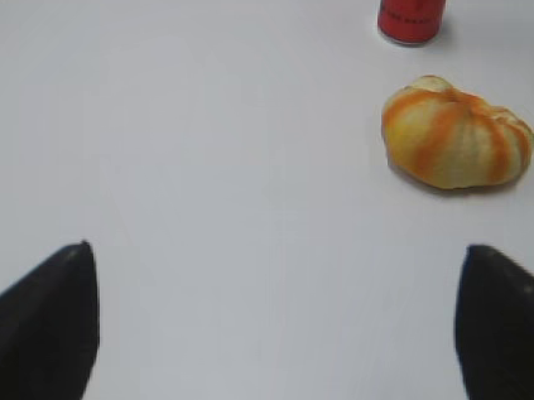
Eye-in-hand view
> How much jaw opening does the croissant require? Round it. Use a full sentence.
The real-world width of the croissant is close to 10 cm.
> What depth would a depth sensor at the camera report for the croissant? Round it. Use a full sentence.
The distance between the lens and the croissant is 40 cm.
